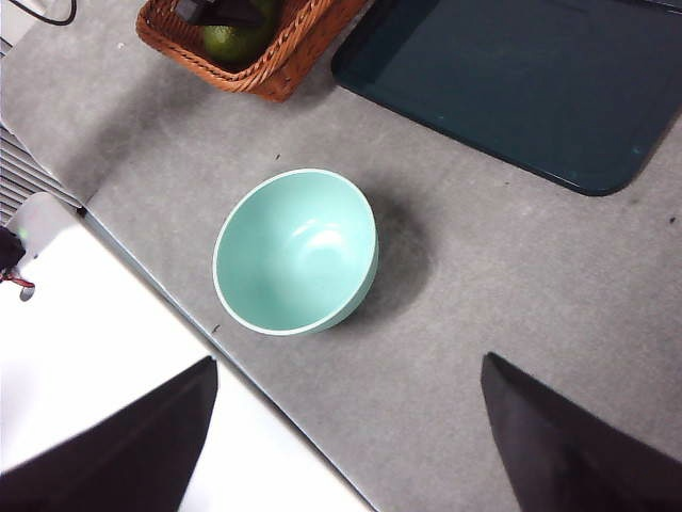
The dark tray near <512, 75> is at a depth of 14.6 inches.
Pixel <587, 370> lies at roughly 11.3 inches from the camera.
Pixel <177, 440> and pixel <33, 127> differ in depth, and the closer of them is pixel <177, 440>.
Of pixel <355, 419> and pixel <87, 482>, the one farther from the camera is pixel <355, 419>.
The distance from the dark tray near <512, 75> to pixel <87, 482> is 15.1 inches.
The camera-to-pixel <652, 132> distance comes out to 12.5 inches.
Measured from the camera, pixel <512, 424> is 4.0 inches away.
